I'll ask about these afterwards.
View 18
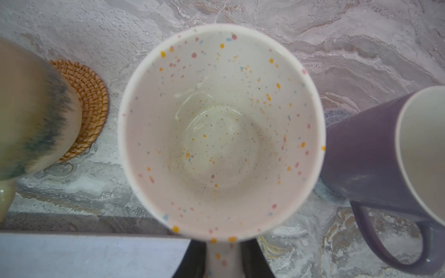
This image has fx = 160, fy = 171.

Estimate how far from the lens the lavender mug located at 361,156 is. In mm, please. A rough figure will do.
119 millimetres.
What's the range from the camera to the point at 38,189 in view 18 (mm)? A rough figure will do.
157 millimetres.
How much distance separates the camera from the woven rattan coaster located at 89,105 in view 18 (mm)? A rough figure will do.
170 millimetres.
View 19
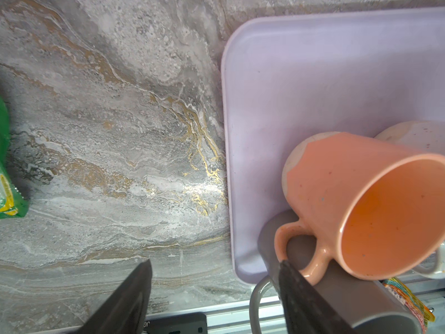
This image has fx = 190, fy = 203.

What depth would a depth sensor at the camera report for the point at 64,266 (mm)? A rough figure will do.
207 millimetres.
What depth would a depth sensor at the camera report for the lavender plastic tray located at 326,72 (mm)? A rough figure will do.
180 millimetres.
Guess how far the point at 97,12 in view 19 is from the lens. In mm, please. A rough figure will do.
140 millimetres.
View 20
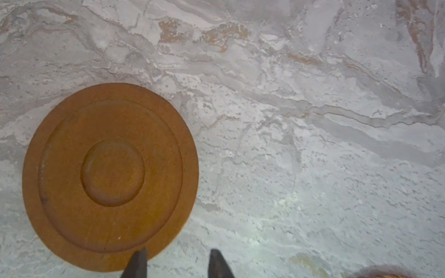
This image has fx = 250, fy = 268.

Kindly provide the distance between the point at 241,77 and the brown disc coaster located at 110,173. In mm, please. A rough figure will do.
115 millimetres.
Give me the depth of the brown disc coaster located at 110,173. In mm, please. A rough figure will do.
152 millimetres.
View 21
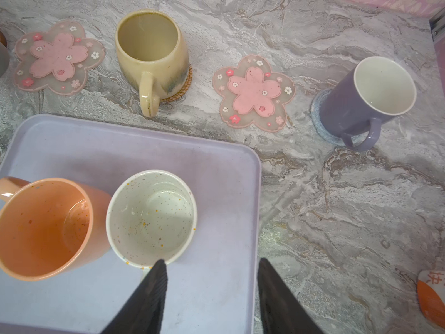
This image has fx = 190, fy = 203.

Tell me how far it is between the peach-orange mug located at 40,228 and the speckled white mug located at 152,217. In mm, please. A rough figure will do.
127 millimetres.
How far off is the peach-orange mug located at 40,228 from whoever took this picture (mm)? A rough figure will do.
206 millimetres.
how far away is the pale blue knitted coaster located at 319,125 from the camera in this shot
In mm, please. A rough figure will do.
344 millimetres.
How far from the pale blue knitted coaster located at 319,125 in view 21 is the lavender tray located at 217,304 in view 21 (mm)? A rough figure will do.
312 millimetres.
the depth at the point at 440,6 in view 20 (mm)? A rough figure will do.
252 millimetres.
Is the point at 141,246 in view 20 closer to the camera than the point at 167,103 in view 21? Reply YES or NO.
YES.
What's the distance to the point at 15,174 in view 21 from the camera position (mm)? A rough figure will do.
257 millimetres.
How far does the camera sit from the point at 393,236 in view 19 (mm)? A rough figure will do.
157 millimetres.
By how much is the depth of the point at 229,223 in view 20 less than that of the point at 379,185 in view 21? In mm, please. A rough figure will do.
158 millimetres.
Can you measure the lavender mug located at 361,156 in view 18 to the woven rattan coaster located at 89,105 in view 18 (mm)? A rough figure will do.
261 millimetres.
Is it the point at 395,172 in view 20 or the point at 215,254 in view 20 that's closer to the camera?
The point at 215,254 in view 20.
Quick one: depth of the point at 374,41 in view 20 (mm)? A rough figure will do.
229 millimetres.
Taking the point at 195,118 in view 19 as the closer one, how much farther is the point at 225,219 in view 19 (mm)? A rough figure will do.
43 millimetres.
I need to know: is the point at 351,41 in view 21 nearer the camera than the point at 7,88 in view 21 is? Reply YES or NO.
NO.
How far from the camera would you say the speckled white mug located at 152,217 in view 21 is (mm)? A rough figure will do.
264 millimetres.
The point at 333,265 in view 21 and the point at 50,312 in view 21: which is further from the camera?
The point at 333,265 in view 21.
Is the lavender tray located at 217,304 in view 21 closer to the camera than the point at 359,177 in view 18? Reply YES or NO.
NO.
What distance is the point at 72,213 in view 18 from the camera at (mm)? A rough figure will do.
155 millimetres.
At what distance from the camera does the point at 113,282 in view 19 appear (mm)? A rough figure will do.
224 millimetres.
